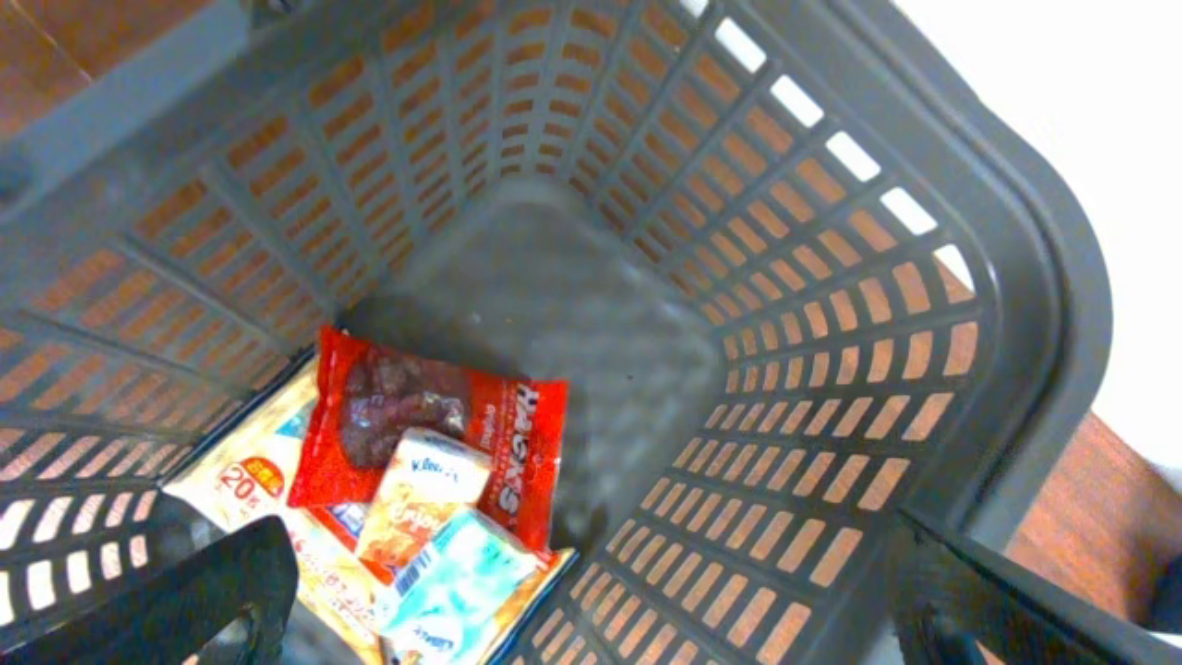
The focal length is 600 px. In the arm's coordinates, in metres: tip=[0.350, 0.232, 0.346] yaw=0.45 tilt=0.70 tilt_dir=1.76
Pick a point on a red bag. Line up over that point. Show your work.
Red bag: pixel (392, 390)
Going straight down, the gripper lands at: (488, 486)
Error right in the image ≈ -0.059 m
Error up in the image ≈ 0.055 m
Image right, in the arm's axes = (cos(yaw), sin(yaw)) = (cos(0.45), sin(0.45)) = (0.900, 0.435)
Image up, in the arm's axes = (-sin(yaw), cos(yaw)) = (-0.435, 0.900)
Move = error right × image right + error up × image up = -0.059 × (0.900, 0.435) + 0.055 × (-0.435, 0.900) = (-0.077, 0.024) m
Goal = tip + move = (0.350, 0.232) + (-0.077, 0.024) = (0.273, 0.256) m
Distance to move = √((-0.077)² + 0.024²) = 0.081 m
Lined up already (within 0.02 m)? 0.081 ≥ 0.02, so no
